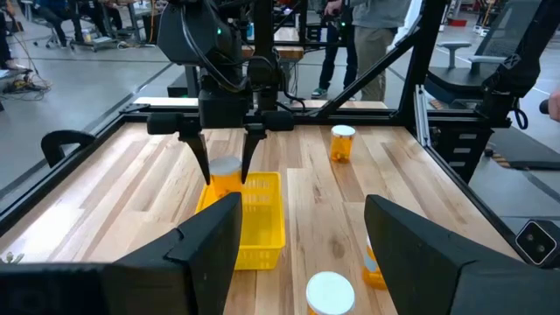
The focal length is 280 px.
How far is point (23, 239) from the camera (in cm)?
39.3
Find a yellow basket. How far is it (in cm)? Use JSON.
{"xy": [263, 232], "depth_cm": 41.3}
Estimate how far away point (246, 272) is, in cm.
35.7
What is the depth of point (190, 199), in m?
0.476
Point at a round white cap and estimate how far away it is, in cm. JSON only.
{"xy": [329, 292], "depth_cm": 26.5}
